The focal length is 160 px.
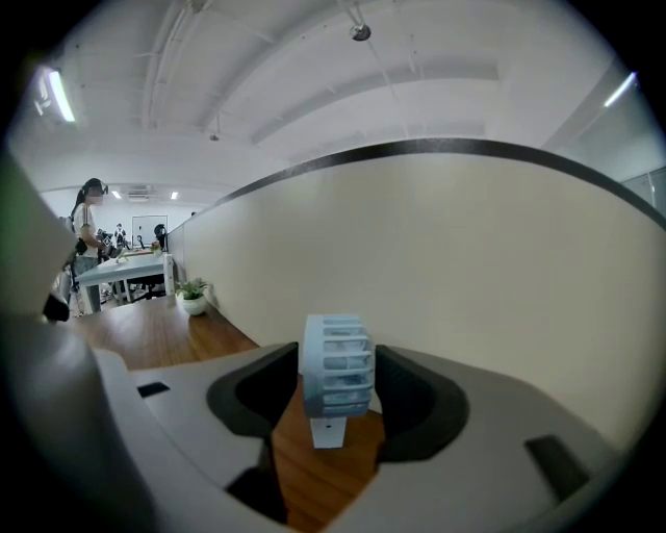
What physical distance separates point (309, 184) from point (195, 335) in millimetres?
338

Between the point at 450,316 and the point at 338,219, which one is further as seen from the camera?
the point at 338,219

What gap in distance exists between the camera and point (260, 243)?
197mm

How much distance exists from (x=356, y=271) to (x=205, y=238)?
42.5 cm

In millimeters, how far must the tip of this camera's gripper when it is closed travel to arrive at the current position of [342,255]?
71

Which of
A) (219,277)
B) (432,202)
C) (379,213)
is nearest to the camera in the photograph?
(432,202)

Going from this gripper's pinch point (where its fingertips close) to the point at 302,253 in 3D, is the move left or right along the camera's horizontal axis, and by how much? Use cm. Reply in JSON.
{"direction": "left", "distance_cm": 2.7}

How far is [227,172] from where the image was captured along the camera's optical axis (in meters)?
2.99

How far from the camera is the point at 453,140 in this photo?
0.252 ft

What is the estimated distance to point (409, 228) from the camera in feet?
0.34

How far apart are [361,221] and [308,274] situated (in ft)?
0.24

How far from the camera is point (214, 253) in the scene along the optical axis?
0.30m

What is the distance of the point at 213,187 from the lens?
295.8 cm

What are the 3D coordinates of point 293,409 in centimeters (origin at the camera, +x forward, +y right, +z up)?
(13.7, -4.7, -16.0)

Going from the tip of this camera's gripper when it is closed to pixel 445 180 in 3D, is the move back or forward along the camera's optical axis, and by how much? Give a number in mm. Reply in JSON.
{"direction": "back", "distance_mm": 20}

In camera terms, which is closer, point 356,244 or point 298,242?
point 356,244

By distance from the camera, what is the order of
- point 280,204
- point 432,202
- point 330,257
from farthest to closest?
point 280,204, point 330,257, point 432,202

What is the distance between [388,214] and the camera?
0.363ft

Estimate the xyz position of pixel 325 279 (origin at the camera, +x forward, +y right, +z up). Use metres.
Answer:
(0.148, -0.010, -0.011)

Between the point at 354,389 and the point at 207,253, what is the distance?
443 mm

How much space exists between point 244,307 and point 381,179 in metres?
0.28

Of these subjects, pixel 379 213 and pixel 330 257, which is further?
pixel 330 257

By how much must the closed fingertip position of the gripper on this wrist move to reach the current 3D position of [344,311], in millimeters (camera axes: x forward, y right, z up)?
(34, 16, 12)

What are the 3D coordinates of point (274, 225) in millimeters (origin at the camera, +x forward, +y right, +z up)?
(179, -74, 51)

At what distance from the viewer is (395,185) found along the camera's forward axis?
0.10m

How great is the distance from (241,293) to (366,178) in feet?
0.83

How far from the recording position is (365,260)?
0.409 feet
